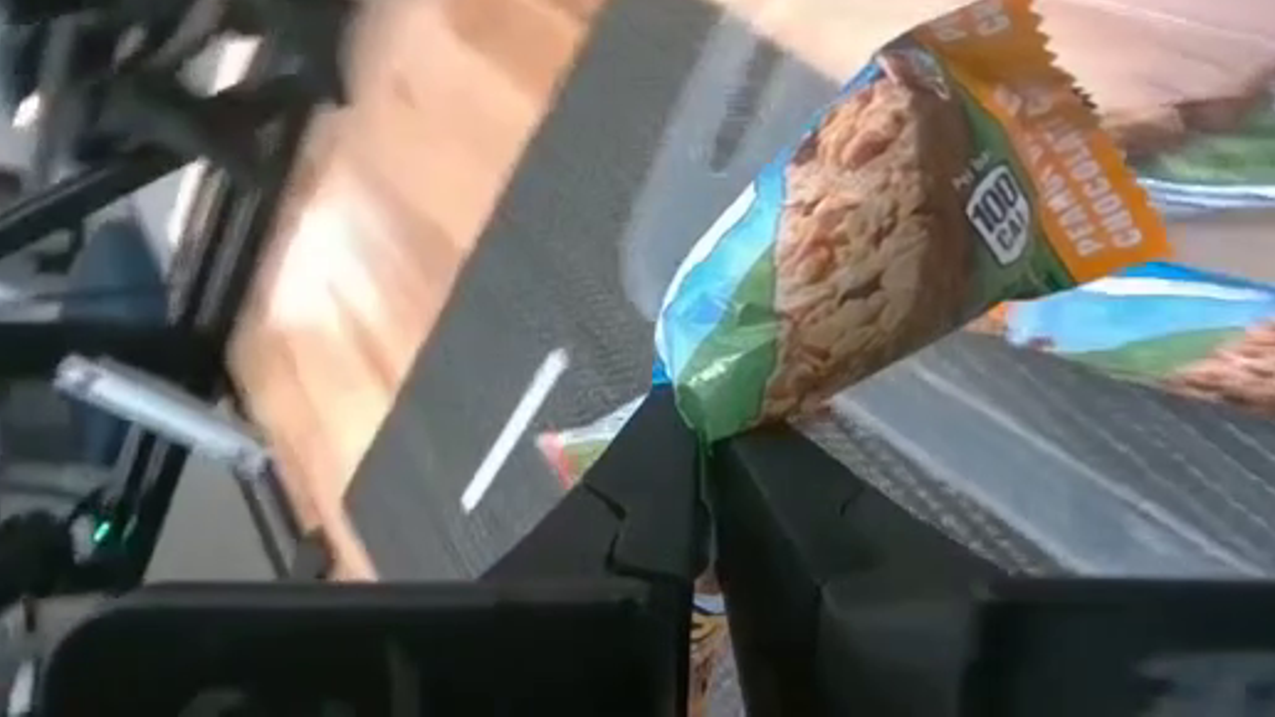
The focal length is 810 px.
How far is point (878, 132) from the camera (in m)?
0.088
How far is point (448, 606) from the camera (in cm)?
3.5
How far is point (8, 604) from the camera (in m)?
0.640
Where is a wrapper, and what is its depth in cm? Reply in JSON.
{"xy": [950, 201], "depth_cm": 9.1}
